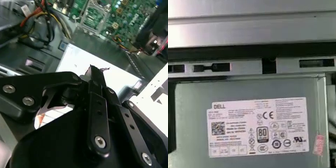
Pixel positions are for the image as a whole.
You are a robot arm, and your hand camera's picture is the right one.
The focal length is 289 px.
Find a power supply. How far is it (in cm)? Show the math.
Pixel: (249, 125)
Endpoints: (175, 132), (327, 124)
Span in the image = √((327 - 175)² + (132 - 124)²) = 152 px
Actual span ≈ 11.8 cm
Distance = focal length · actual span / span in the image = 289 · 11.8 / 152 = 22.4 cm
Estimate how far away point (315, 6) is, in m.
0.383
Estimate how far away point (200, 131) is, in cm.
22.2
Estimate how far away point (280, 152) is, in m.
0.222
